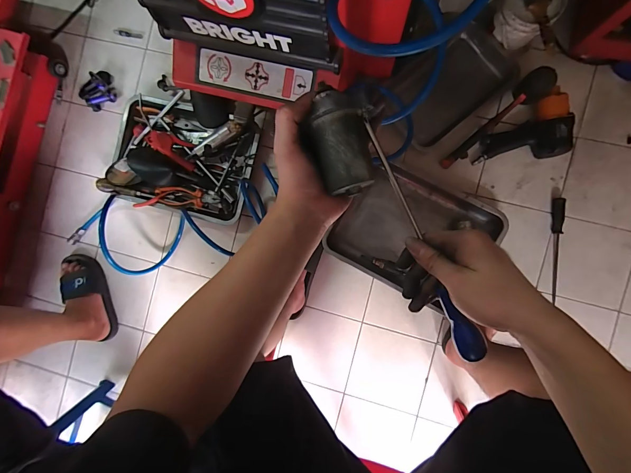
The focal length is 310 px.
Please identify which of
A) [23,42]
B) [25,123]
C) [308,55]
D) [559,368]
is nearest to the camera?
[559,368]

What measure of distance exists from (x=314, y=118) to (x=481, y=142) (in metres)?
0.68

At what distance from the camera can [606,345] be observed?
769 millimetres

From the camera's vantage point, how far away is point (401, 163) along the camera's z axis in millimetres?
828

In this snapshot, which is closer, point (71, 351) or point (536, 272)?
point (536, 272)

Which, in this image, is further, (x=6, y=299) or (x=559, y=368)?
(x=6, y=299)

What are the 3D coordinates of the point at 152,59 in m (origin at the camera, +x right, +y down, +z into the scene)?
(-0.473, -0.515, 0.889)

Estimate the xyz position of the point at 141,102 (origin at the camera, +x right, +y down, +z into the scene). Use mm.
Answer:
(-466, -360, 818)

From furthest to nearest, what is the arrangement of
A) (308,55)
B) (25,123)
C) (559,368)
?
(25,123)
(308,55)
(559,368)

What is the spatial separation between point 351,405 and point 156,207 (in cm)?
77.2

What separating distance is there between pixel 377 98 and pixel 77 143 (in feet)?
3.35

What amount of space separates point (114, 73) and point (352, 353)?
1.09m

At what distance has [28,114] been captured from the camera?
0.88 m

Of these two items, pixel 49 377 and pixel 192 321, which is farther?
pixel 49 377

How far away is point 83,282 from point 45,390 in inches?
15.47

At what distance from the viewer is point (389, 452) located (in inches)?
32.57

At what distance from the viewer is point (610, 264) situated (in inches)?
30.50

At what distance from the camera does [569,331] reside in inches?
9.61

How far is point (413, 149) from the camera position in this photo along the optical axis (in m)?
0.81

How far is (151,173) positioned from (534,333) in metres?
0.85

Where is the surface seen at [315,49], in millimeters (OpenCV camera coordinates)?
(0, -308, 503)

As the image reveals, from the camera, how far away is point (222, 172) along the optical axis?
0.85 metres

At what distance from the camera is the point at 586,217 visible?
0.77m
